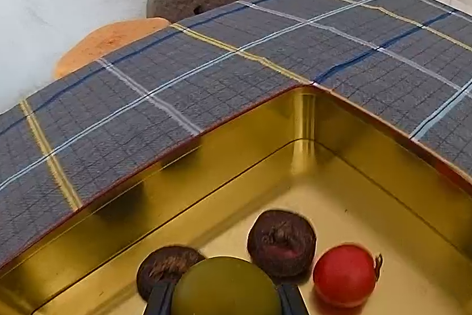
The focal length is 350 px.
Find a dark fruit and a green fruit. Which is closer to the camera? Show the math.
Dark fruit: at (168, 262), depth ~ 16.8 cm
Green fruit: at (225, 314), depth ~ 9.9 cm
Comparison: 9.9 < 16.8
Answer: green fruit
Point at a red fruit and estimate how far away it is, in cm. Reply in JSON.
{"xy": [345, 276], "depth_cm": 15.2}
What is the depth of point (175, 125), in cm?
28.2
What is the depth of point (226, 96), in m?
0.298
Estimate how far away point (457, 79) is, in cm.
27.4
